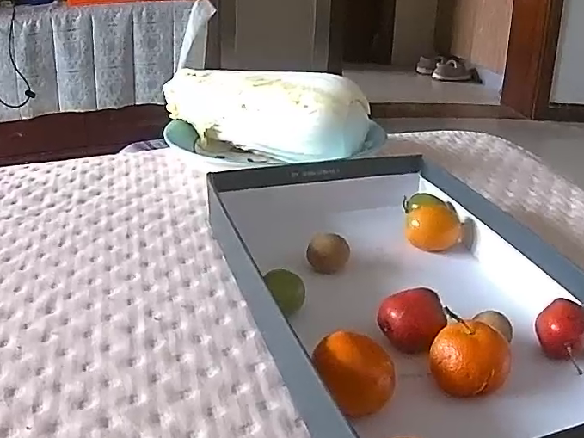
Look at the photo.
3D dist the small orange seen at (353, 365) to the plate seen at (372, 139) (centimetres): 34.4
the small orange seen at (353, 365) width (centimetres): 3.1
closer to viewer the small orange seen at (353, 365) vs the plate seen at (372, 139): small orange
